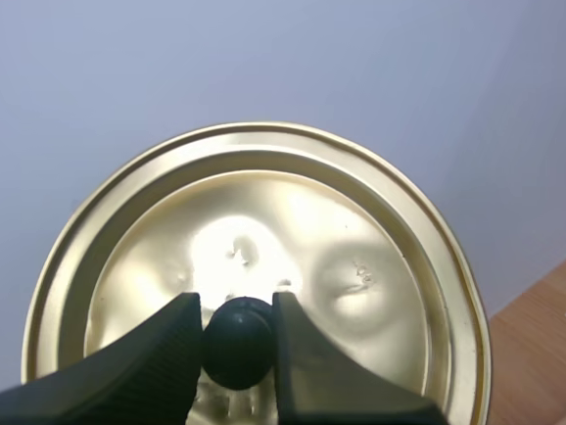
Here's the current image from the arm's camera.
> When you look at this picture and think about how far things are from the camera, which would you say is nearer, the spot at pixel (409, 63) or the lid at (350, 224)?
The lid at (350, 224).
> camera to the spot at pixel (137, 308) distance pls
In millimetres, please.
About 149mm.
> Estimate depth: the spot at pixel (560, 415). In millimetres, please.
About 472mm.
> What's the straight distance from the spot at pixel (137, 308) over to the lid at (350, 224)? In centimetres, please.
About 9.0cm.
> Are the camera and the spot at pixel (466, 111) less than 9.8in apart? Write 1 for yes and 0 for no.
0
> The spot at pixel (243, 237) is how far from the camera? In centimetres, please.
About 15.1cm.
